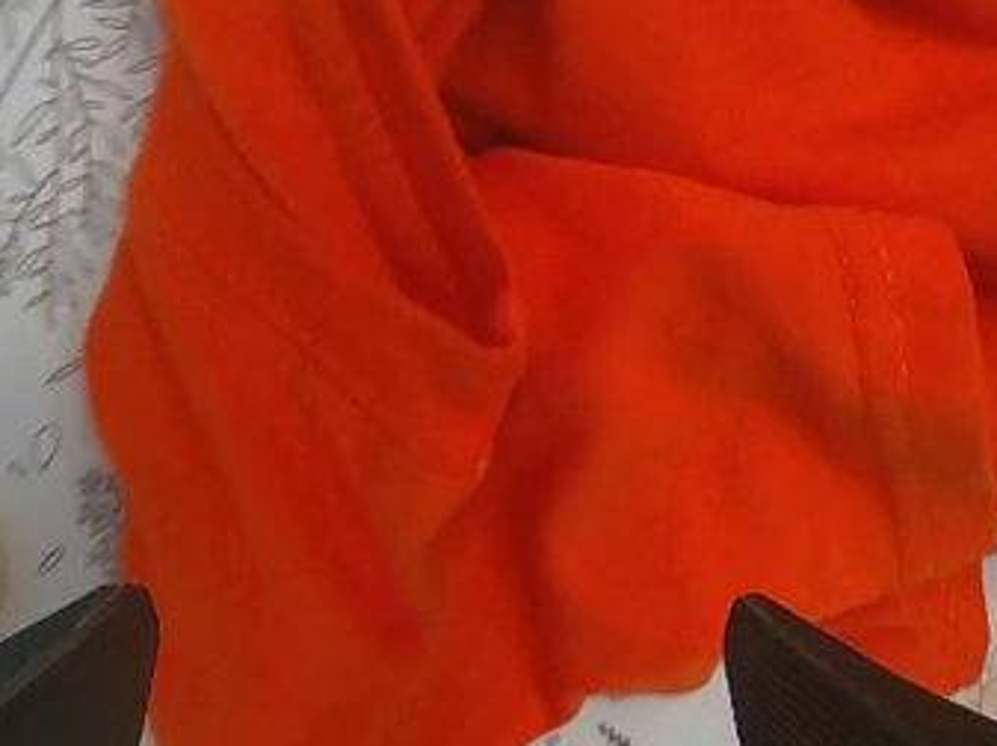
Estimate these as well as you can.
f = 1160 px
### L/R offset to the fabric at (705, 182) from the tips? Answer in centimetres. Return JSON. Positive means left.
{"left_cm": -4.3}

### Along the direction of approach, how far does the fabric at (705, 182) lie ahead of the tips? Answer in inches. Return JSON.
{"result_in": 2.8}

